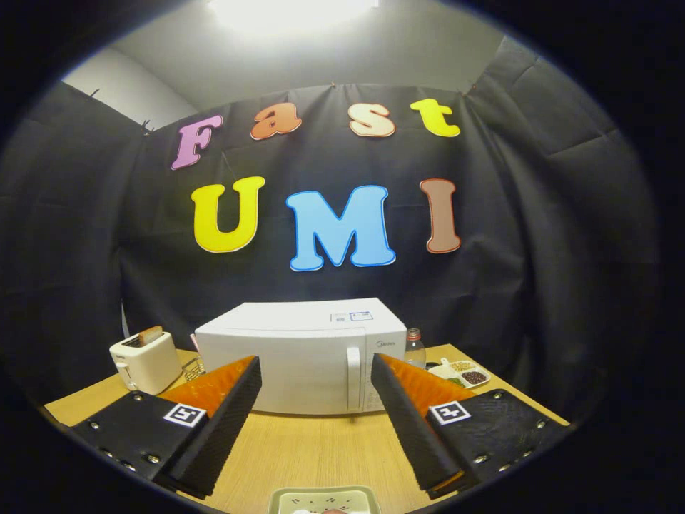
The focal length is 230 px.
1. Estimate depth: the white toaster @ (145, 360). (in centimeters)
34.9 centimeters
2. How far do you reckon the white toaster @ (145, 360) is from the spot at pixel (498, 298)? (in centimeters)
107.2 centimeters
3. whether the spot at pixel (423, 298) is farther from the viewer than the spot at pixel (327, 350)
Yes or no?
Yes
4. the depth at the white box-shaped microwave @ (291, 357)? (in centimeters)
34.8 centimeters
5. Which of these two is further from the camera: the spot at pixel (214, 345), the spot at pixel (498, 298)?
The spot at pixel (498, 298)
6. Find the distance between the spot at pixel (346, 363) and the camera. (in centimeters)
35.1 centimeters
